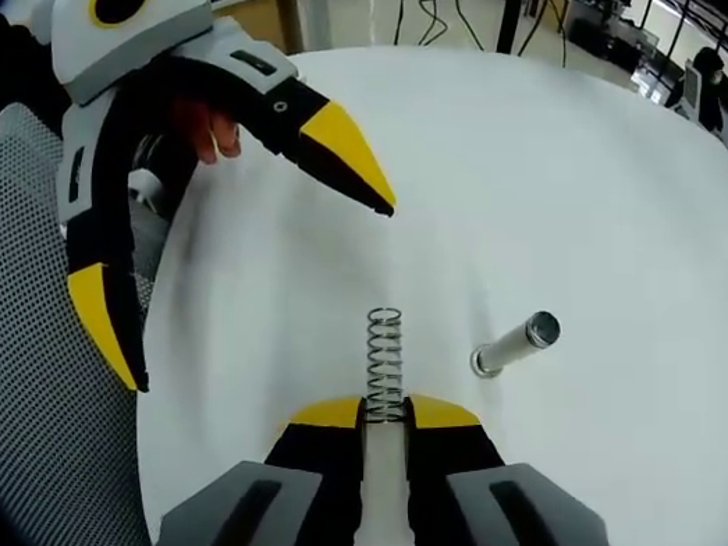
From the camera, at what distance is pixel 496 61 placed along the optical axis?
286mm

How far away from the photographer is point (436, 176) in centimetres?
18.6

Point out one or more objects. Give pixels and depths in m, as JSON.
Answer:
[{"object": "metal pin", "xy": [514, 344], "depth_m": 0.088}, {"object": "spring", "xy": [386, 360], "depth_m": 0.132}]

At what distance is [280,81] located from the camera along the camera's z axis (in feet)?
0.322

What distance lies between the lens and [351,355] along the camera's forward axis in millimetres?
136

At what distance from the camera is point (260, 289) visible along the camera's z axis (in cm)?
15.5

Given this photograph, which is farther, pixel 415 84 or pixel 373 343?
pixel 415 84

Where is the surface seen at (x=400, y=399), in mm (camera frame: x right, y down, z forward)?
(16, 57, 125)

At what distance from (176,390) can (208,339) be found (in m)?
0.037

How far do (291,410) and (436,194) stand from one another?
0.491 feet

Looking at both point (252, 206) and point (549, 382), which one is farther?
point (252, 206)

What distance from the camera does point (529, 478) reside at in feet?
0.155

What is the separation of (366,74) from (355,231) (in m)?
0.212

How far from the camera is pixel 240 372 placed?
134 mm

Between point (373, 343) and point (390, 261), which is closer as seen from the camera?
point (373, 343)

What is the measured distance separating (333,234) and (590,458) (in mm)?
196

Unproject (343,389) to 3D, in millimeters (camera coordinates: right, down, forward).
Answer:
(-10, 54, 129)

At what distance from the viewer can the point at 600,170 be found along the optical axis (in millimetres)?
189
